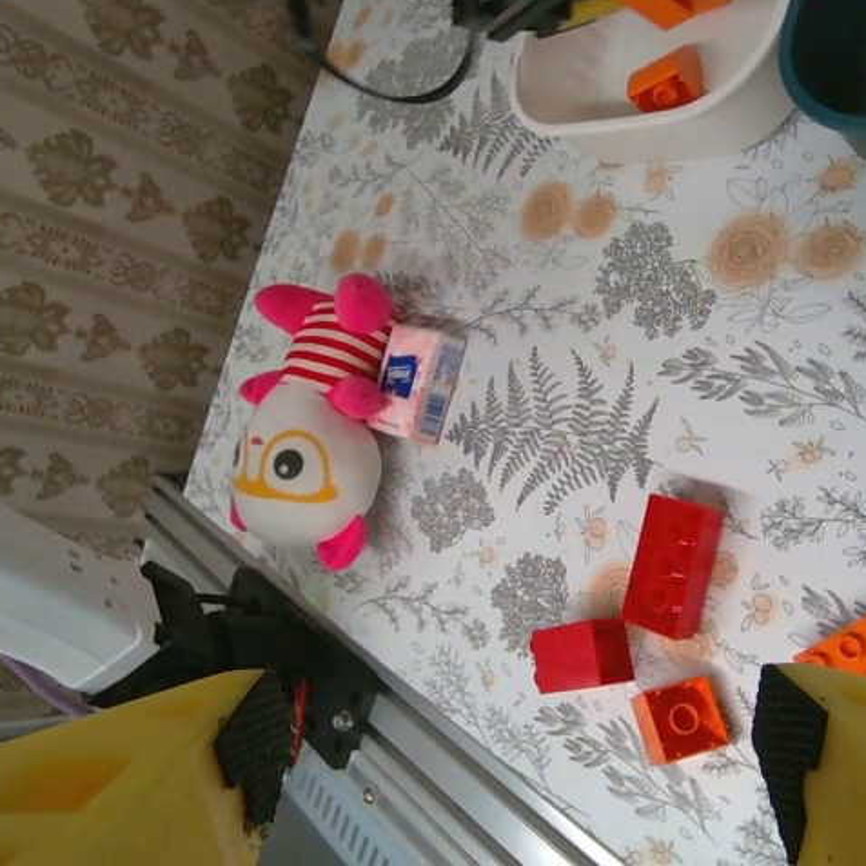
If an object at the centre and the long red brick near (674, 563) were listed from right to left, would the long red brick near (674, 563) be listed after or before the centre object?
before

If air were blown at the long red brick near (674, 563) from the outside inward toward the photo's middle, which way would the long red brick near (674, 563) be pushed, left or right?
left

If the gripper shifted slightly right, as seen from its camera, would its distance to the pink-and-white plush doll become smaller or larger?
larger

